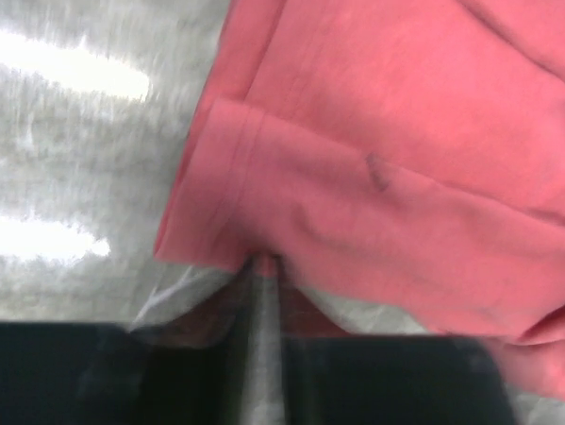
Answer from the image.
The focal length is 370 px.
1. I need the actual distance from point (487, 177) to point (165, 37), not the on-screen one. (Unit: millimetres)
about 156mm
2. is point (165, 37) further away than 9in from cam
no
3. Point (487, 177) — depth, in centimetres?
about 17.8cm
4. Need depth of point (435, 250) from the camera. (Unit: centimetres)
about 17.6cm
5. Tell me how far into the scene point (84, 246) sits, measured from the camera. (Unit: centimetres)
about 14.1cm
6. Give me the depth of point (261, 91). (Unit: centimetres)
about 14.9cm
